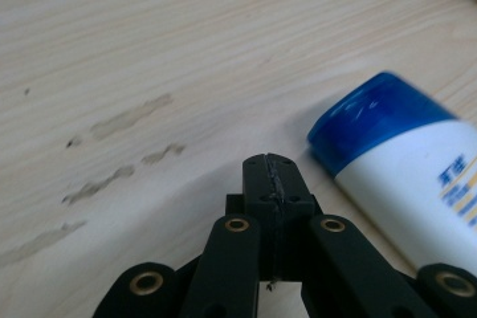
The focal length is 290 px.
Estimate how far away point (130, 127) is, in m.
0.13
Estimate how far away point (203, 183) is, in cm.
12.4
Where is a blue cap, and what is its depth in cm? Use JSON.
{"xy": [386, 109], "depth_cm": 11.6}
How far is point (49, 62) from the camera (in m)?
0.14
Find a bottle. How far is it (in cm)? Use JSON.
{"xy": [423, 172], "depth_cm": 10.7}
